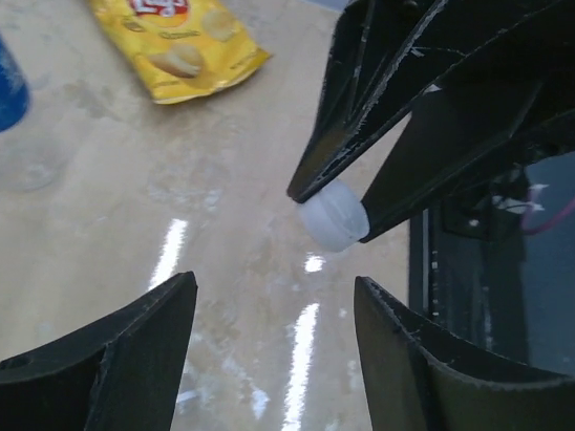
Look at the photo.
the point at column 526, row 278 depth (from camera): 47.7 centimeters
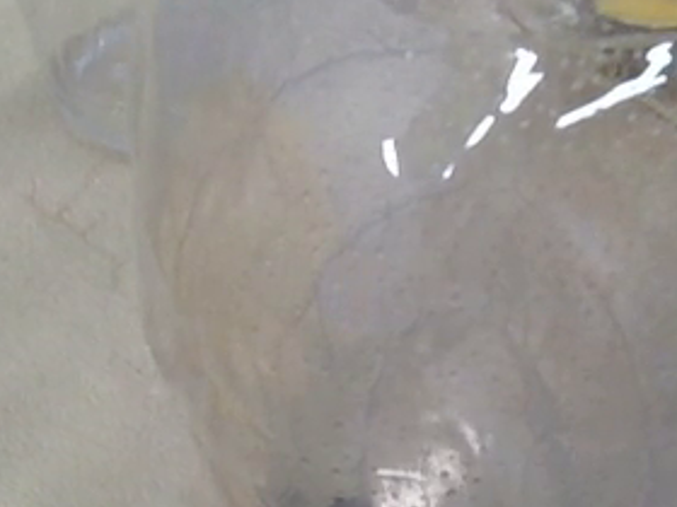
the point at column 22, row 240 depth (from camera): 27.5 centimeters
